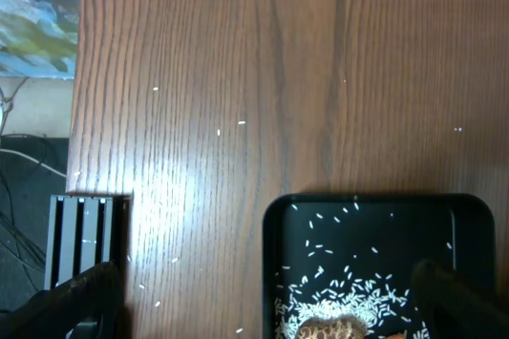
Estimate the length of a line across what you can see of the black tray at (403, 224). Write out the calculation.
Physical size: about 18.9 cm
Edges: (263, 265), (494, 265)
Apparent size = 494 - 263 = 231 px
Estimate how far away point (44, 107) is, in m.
1.160
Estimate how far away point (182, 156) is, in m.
0.299
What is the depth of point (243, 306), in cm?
29.2
